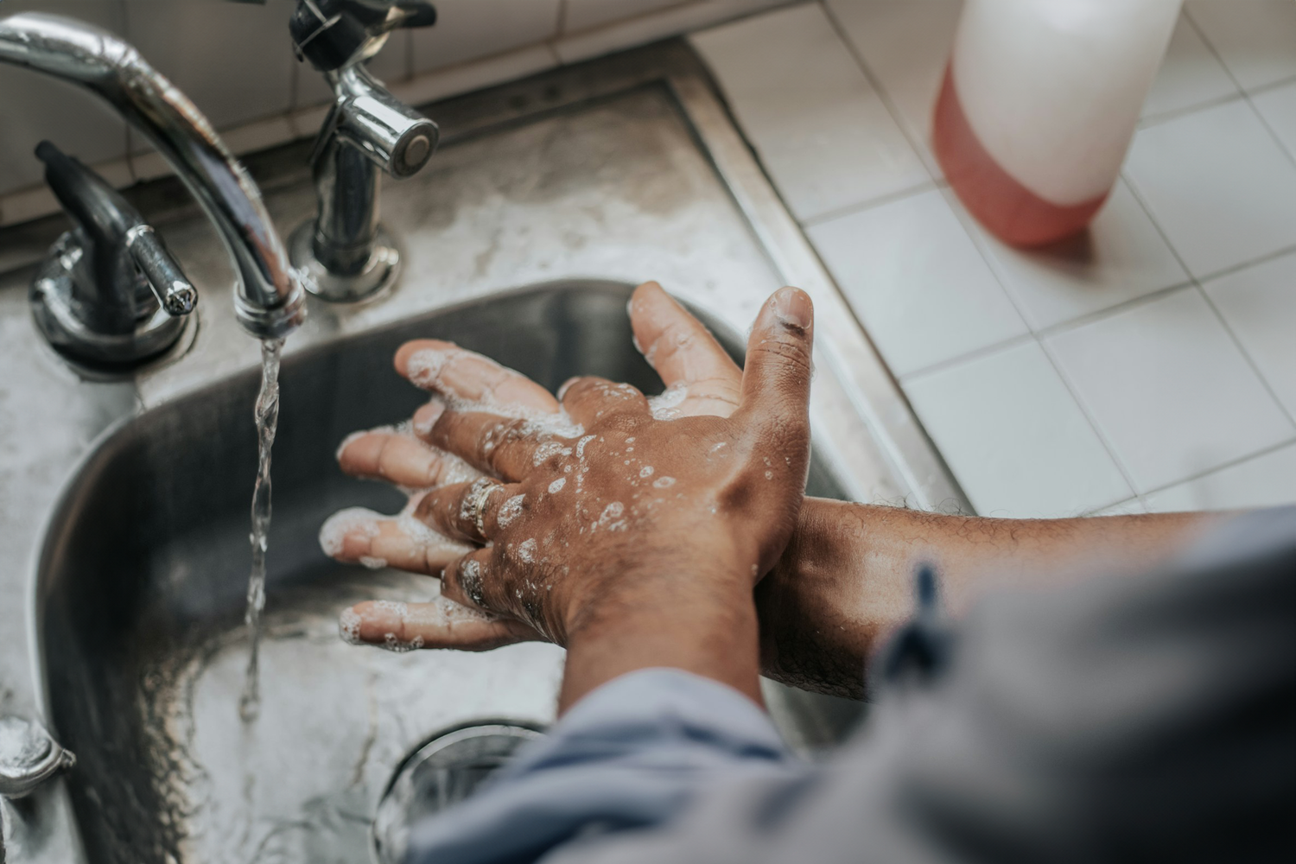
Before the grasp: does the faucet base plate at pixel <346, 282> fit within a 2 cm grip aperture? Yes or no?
no
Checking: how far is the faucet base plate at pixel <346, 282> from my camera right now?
75.2 cm
